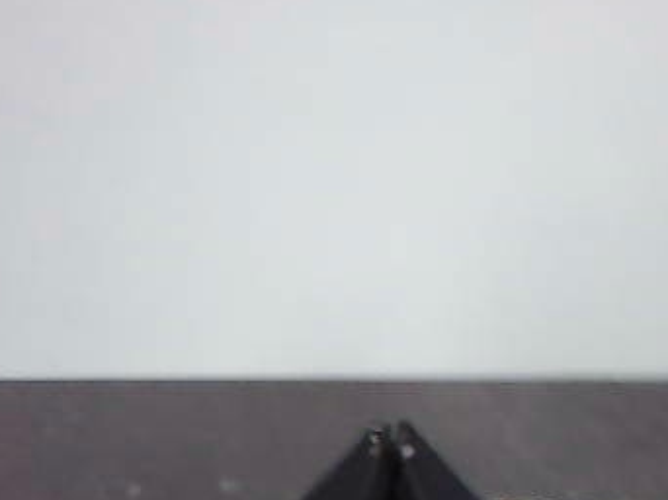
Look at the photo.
How far from the spot at pixel <235, 223> is the spot at pixel <543, 266>? Answer in cm. Reply in plain English.
Answer: The distance is about 31.0 cm.
The spot at pixel <86, 438> — depth? Answer in cm. Reply in plain English.
Answer: Approximately 69.3 cm.
Check whether the spot at pixel <88, 495> lies at a greater depth than the spot at pixel <614, 389>. True or false?
Answer: false
